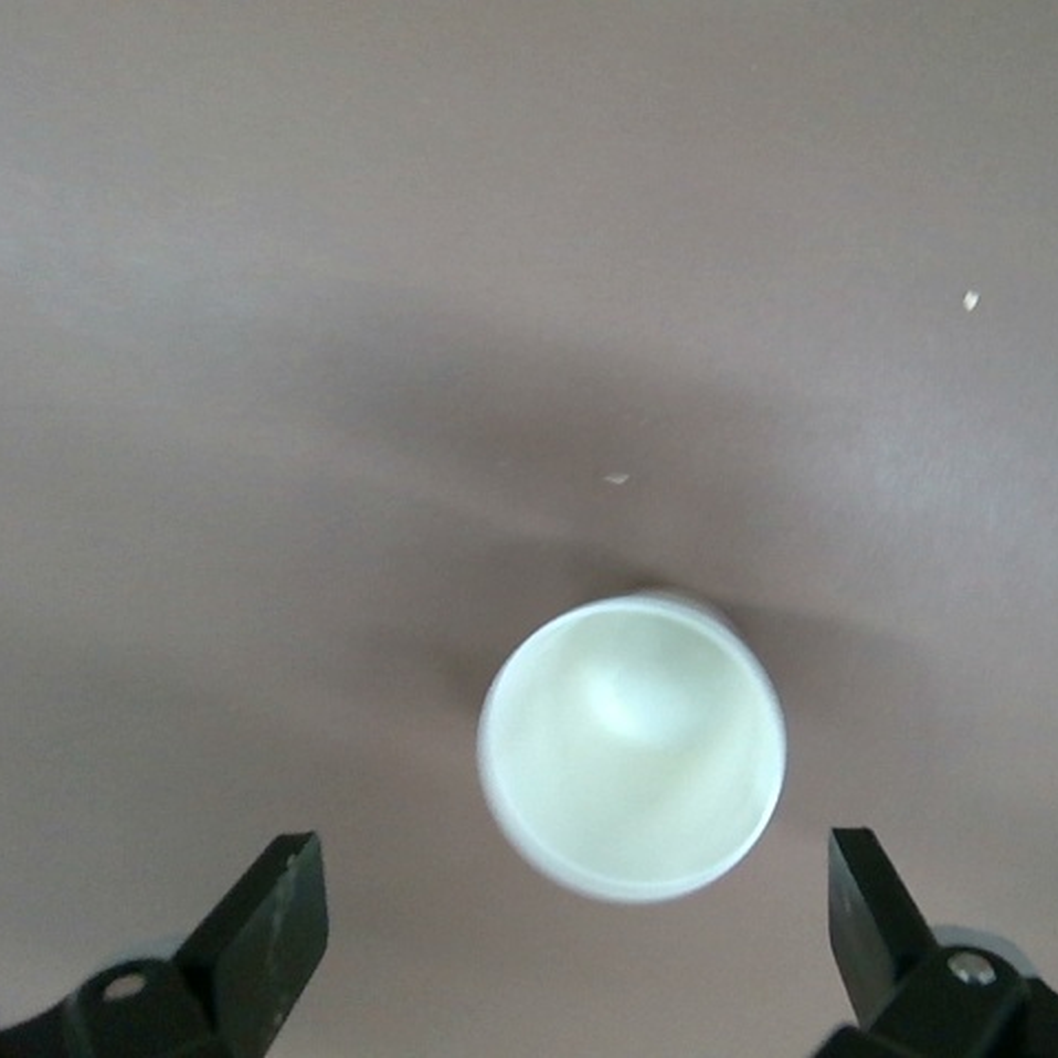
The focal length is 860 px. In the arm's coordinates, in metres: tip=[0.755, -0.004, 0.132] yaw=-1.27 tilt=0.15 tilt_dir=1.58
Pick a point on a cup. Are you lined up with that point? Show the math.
Cup: pixel (630, 747)
Going straight down, the gripper lands at: (651, 676)
Error right in the picture ≈ -0.007 m
Error up in the picture ≈ -0.023 m
Picture right, in the arm's axes = (cos(yaw), sin(yaw)) = (cos(-1.27), sin(-1.27)) = (0.296, -0.955)
Picture up, in the arm's axes = (-sin(yaw), cos(yaw)) = (0.955, 0.296)
Move = error right · picture right + error up · picture up = -0.007 · (0.296, -0.955) + (-0.023) · (0.955, 0.296) = (-0.024, 0.000) m
Target = tip + move = (0.755, -0.004) + (-0.024, 0.000) = (0.731, -0.004) m
Length of the move = √((-0.024)² + 0.000²) = 0.024 m
Lined up (within 0.02 m)? 0.024 ≥ 0.02, so no
